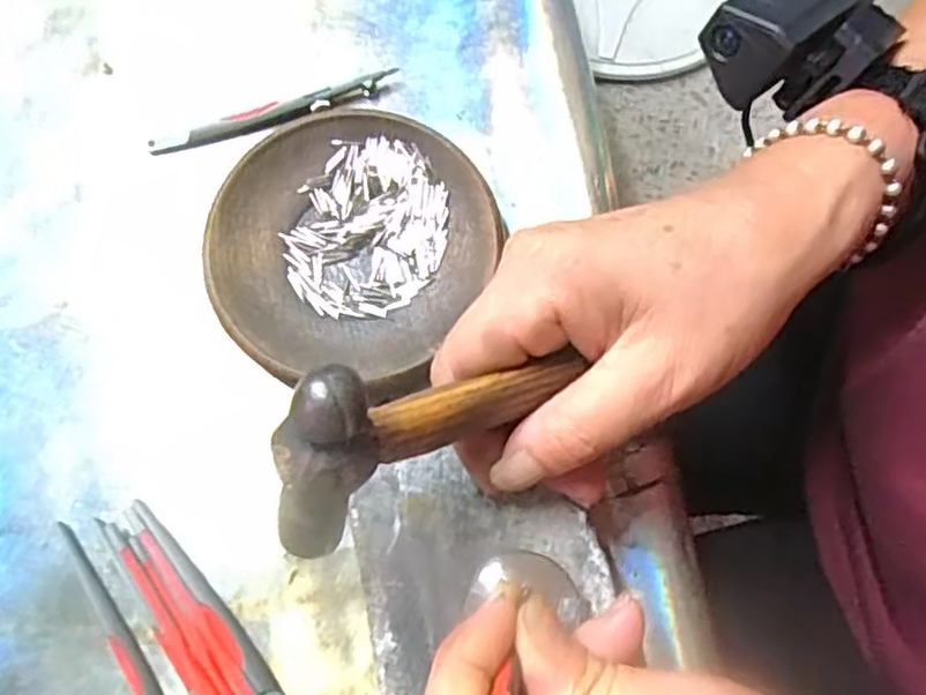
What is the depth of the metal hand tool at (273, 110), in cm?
32.4
